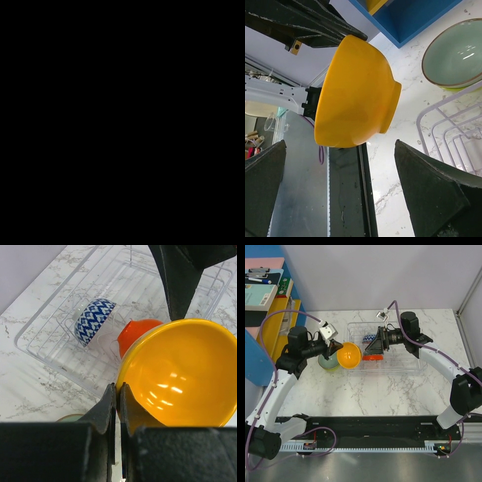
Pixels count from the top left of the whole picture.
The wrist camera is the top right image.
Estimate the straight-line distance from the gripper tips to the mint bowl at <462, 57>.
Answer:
Estimated at 32.5 centimetres.
